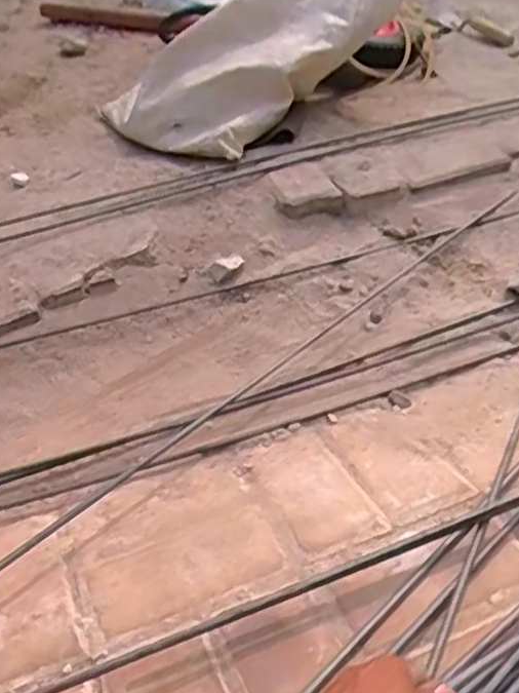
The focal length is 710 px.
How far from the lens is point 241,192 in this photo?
1201 mm

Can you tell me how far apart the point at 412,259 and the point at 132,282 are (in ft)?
1.436

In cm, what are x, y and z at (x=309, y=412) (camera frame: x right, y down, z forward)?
(6.1, 8.1, 88.0)

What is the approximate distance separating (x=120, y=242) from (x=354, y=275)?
14.48 inches

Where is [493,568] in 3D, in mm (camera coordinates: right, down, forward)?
(218, 206, 681)

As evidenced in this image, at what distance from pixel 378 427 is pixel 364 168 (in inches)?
21.57

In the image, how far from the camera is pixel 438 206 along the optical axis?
1.202 metres

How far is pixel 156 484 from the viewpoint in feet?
2.644

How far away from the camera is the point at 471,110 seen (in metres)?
1.386

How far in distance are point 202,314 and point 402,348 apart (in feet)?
0.955

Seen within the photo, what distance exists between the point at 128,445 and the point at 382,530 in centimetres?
32.3

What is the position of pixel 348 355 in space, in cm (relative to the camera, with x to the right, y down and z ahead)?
(11.9, 1.2, 96.3)

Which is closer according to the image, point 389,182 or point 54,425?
point 54,425

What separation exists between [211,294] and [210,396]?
0.661 ft

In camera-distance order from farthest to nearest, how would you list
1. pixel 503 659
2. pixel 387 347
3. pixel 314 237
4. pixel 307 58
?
pixel 307 58
pixel 314 237
pixel 387 347
pixel 503 659

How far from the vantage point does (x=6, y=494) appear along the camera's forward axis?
2.651ft

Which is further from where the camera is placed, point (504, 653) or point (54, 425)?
point (54, 425)

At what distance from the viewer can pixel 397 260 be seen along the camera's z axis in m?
1.117

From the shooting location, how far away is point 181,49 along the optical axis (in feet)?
4.252

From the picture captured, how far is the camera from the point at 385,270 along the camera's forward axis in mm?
1104

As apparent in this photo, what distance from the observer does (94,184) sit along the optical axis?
1266 mm

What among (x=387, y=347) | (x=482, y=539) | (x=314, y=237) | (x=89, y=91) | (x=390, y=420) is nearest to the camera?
(x=482, y=539)

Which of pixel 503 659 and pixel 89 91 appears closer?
pixel 503 659
